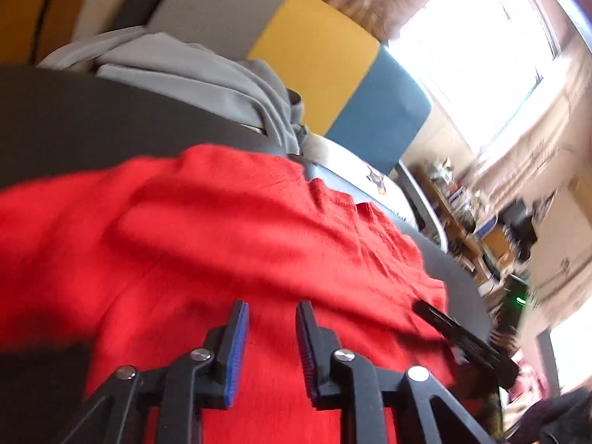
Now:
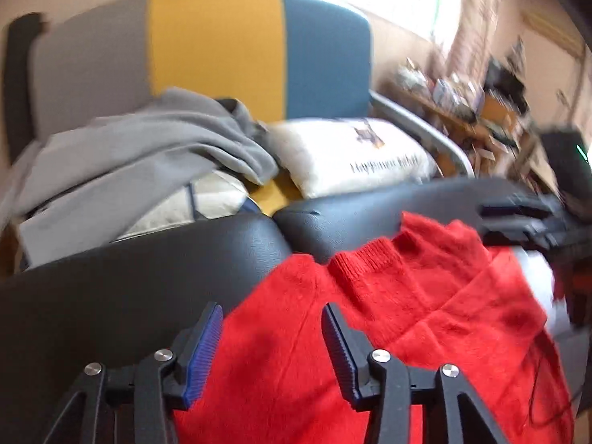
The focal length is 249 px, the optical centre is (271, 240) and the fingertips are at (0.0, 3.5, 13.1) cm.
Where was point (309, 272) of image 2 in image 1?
[297, 170]
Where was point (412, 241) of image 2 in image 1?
[369, 212]
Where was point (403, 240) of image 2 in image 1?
[363, 206]
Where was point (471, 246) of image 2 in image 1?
[411, 253]
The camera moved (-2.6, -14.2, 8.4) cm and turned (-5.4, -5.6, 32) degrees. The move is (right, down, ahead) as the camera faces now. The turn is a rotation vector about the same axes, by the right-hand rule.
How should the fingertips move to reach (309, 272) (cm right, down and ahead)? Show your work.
In image 1: (297, 170)
Lens distortion: small
Corrected for the turn = (297, 170) rotated by (5.4, 5.6, -32) degrees = (272, 134)
Shift in y = 134 − 272 = -138 px
Pixels from centre = 134 − 240 = -106 px
Depth = (focal length × move down − pixels from centre × move ahead) ÷ shift = (249 × (-14.2) − (-106) × 8.4) ÷ (-138) = (-3535.8 − (-890.4)) ÷ (-138) = -2645.4 ÷ (-138) = 19.2 cm
Right of the camera = (x − centre x) × depth ÷ focal length = (309 − 271) × 19.2 ÷ 249 = 2.9 cm
Down from the camera = (y − centre y) × depth ÷ focal length = (272 − 240) × 19.2 ÷ 249 = 2.5 cm
Offset = (right, down, depth) − fingertips = (2.9, 2.5, 19.2) − (0.0, 3.5, 13.1) = (2.9, -1.0, 6.1) cm
Would closing now pinch that exact spot? no
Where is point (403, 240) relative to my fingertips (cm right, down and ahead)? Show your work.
In image 1: (363, 206)
Lens distortion: noticeable, but triangulation still works here
Corrected for the turn = (363, 206) rotated by (5.4, 5.6, -32) degrees = (352, 127)
Shift in y = 127 − 240 = -113 px
Pixels from centre = 127 − 240 = -113 px
Depth = (focal length × move down − pixels from centre × move ahead) ÷ shift = (249 × (-14.2) − (-113) × 8.4) ÷ (-113) = (-3535.8 − (-949.2)) ÷ (-113) = -2586.6 ÷ (-113) = 22.9 cm
Right of the camera ≈ 13.5 cm
Down from the camera ≈ -0.1 cm
Offset = (right, down, depth) − fingertips = (13.5, -0.1, 22.9) − (0.0, 3.5, 13.1) = (13.5, -3.6, 9.8) cm
Would closing now pinch that exact spot? no
